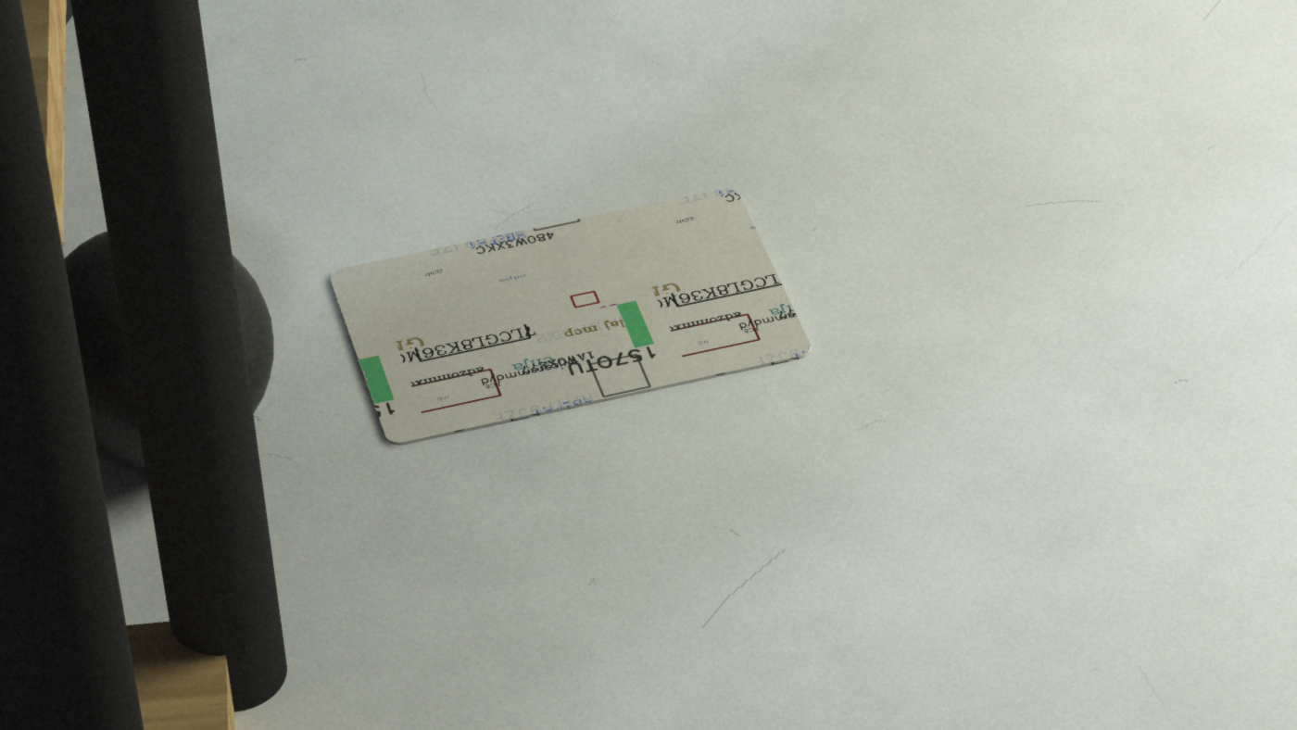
- Compared with the point at (x=530, y=277), is the point at (x=178, y=379) closer to the camera? (yes/no)
= yes
- Compute the depth of the card at (x=566, y=316) in camera coordinates. Use inches. Number only.
= 32.4
- Need the farther of the point at (x=270, y=632) and the point at (x=735, y=160) from the camera.
= point at (x=735, y=160)
- In this picture, how far from the camera is the point at (x=884, y=249)? Use inches. Number only.
= 32.9
- How far away does the point at (x=934, y=410) sit from the point where this was shot? Use inches. Number only.
= 31.5
- Length of the straight line joining the point at (x=178, y=379) and the card at (x=566, y=316)? Use inches. Number only.
= 5.7
- From the point at (x=530, y=277), how far is the point at (x=270, y=632)? Use inches. Number only.
= 4.8
- Give me the direct distance from the point at (x=735, y=160) to the point at (x=801, y=86). Use inches. Number only.
= 1.1
